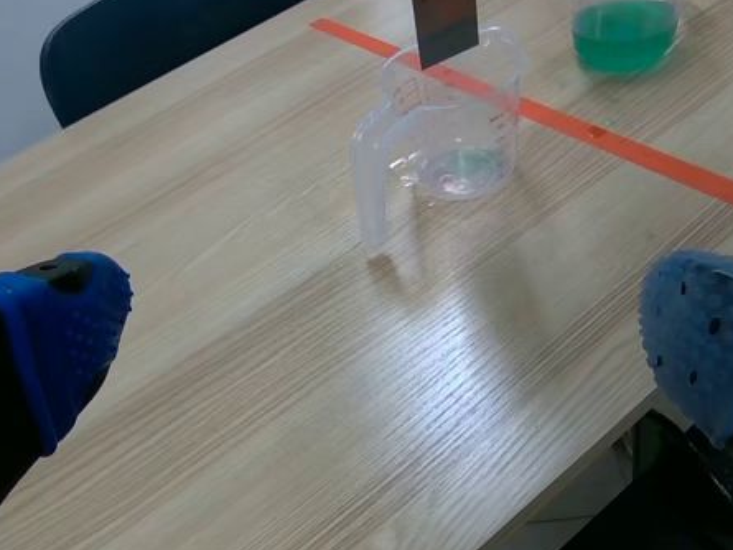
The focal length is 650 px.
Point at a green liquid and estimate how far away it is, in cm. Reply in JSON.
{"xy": [623, 37], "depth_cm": 48.3}
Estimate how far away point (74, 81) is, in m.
0.70
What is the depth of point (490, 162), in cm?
42.4
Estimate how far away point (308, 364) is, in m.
0.38
